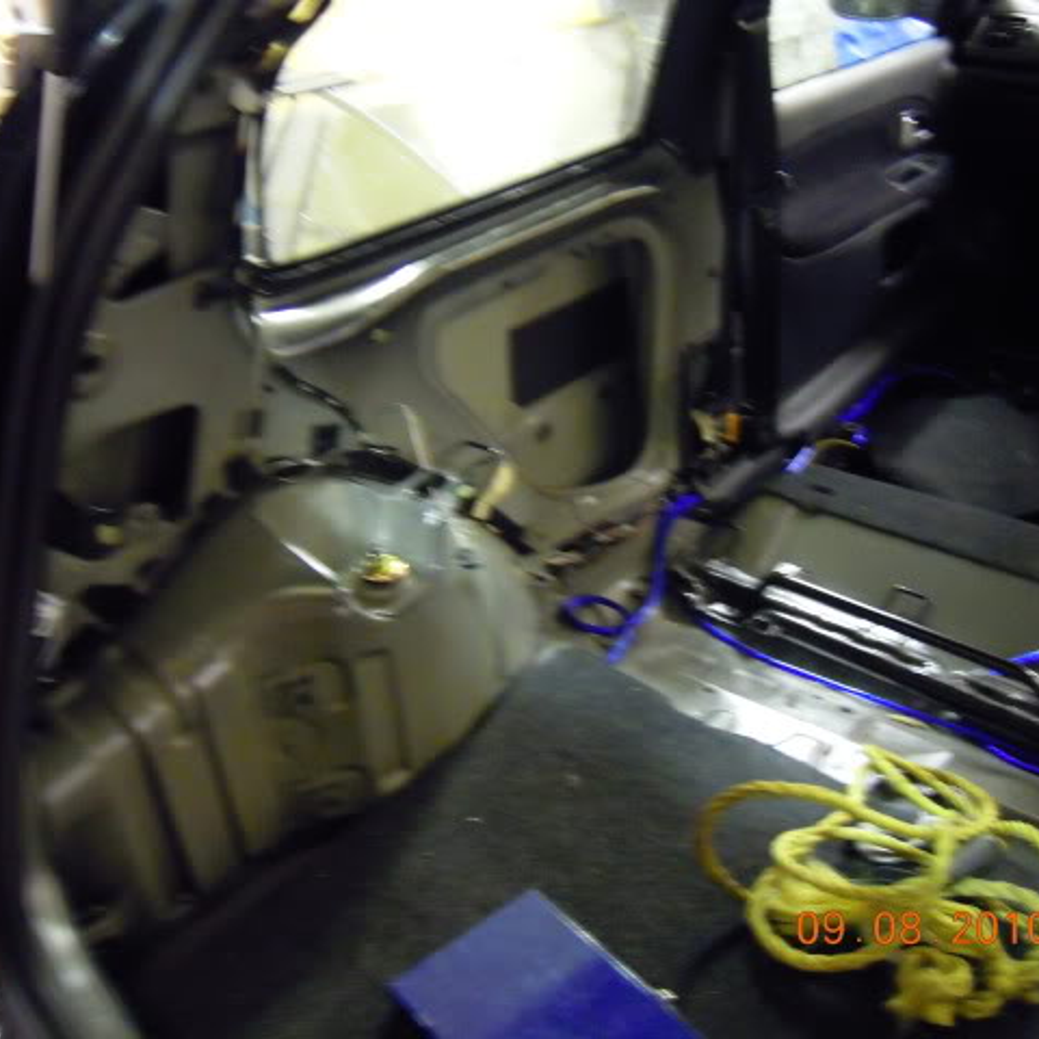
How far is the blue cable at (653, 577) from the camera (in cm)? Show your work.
Endpoints: (699, 494), (587, 635)
Physical size ≈ 23.7 cm
Size in pixels = √((699 − 587)² + (635 − 494)²) = 180 px
Focal length ≈ 1120 px
Depth = focal length × physical size ÷ size in pixels = 1120 × 23.7 ÷ 180 = 147.5 cm
